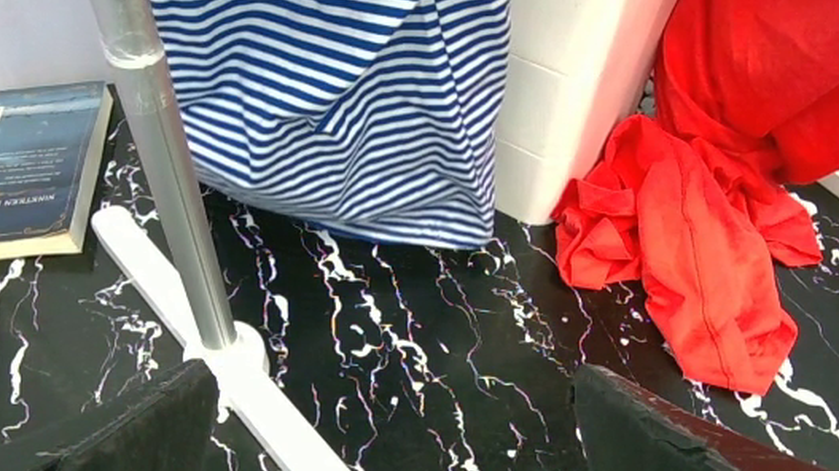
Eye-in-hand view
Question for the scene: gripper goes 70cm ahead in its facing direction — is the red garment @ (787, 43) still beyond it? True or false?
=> False
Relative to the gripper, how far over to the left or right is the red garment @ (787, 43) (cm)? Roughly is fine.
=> 26cm right
